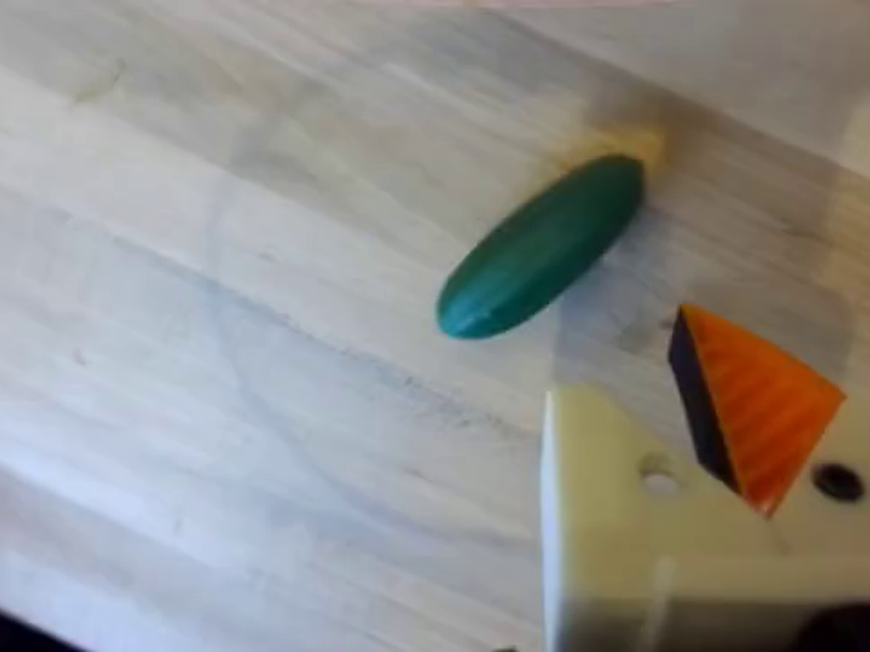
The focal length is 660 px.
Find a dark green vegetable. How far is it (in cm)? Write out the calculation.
Pixel: (559, 234)
Opposite edges: (445, 333), (640, 163)
Size in pixels = √((640 - 445)² + (333 - 163)²) = 259 px
Actual size ≈ 9.3 cm
Distance from the camera = focal length · actual size / size in pixels = 660 · 9.3 / 259 = 23.7 cm
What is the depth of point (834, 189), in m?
0.241
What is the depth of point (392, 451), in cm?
28.8
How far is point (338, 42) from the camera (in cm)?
26.3
